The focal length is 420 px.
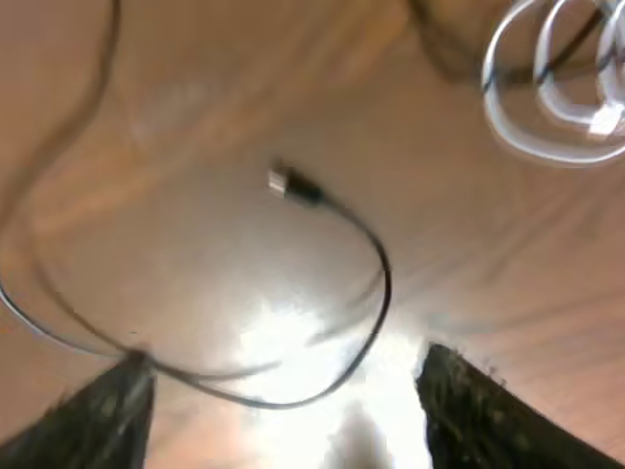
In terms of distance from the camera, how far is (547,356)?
33.5 cm

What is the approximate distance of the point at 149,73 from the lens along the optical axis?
29.4 cm

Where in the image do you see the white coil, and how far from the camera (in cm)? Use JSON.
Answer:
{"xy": [606, 123], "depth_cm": 29.4}

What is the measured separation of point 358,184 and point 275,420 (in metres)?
0.210

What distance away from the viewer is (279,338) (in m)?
0.339

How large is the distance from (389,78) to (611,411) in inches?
12.01

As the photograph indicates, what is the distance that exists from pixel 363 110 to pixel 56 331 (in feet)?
1.019

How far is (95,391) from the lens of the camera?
0.074 metres

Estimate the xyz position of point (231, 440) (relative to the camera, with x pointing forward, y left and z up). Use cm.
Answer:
(36.5, 7.2, -18.1)

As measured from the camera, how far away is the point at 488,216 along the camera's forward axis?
1.021 feet

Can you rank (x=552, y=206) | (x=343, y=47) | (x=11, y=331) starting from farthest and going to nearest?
(x=11, y=331), (x=552, y=206), (x=343, y=47)

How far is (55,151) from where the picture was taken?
1.016 ft

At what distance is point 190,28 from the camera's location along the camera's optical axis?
0.286 m

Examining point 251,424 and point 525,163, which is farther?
point 251,424

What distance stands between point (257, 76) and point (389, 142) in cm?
10.4

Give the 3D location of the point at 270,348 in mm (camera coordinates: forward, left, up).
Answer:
(342, 35, -92)

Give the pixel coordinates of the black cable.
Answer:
[388,283]

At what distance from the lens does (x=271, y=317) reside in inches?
13.20

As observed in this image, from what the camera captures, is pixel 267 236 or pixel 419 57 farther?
pixel 267 236
